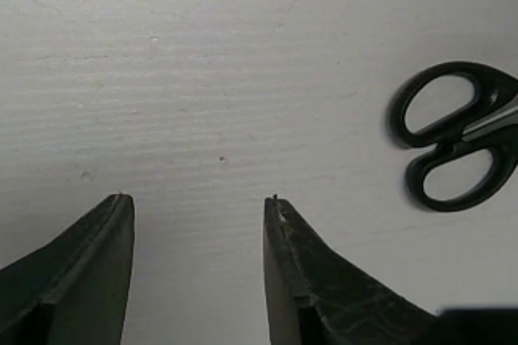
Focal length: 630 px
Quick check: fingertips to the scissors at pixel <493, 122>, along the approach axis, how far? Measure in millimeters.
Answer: Around 98 millimeters
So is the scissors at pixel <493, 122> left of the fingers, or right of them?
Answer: Right
